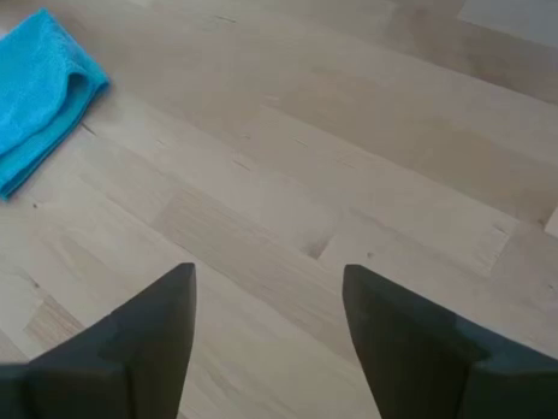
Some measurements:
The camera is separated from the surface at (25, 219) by 34.1 centimeters.
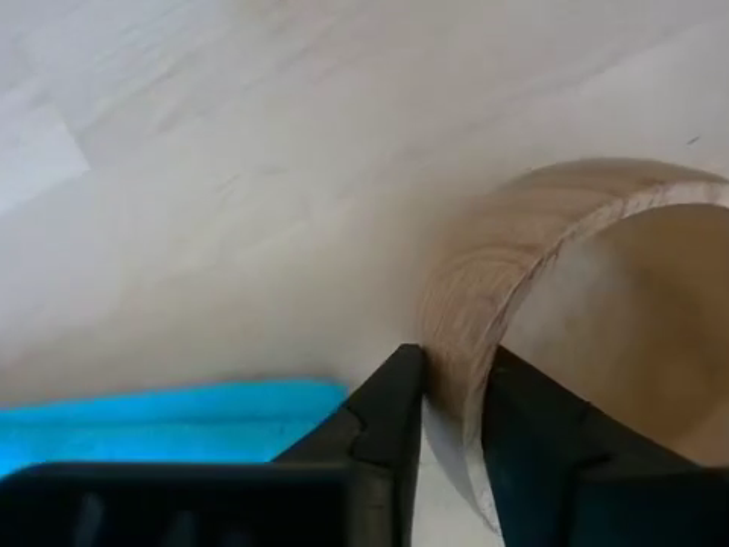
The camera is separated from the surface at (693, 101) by 16.3 centimeters.
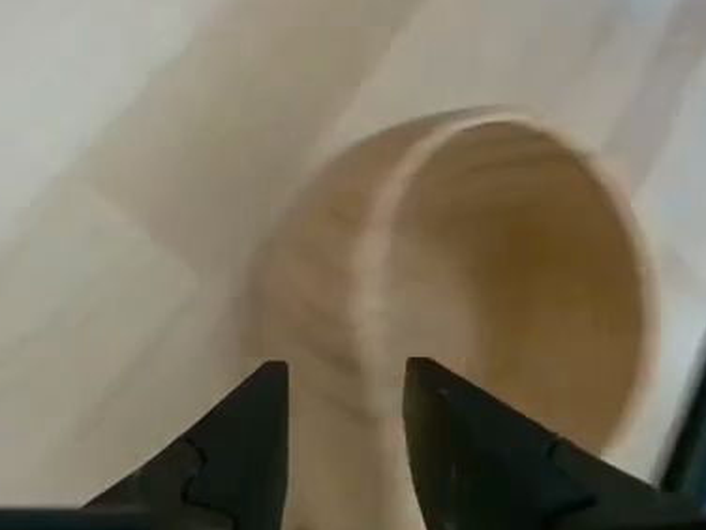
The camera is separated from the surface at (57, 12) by 14.9 centimeters.
